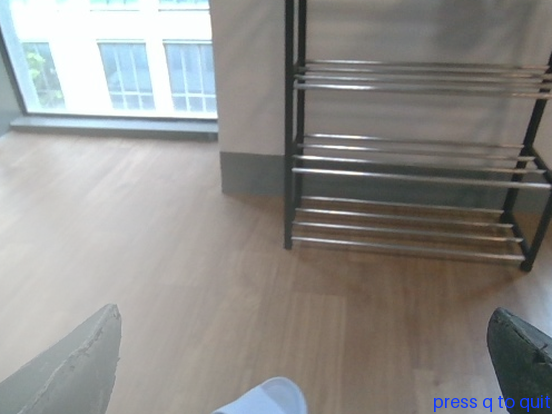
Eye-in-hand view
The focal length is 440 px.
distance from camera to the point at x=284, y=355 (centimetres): 72.2
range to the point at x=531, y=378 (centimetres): 8.3
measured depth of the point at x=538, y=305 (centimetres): 81.0
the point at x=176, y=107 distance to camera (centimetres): 166.8
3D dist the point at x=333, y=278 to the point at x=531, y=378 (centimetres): 80.6
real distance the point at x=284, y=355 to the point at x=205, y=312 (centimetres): 17.4
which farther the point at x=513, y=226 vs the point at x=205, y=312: point at x=513, y=226
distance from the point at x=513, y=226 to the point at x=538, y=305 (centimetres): 23.3
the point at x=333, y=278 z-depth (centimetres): 87.9
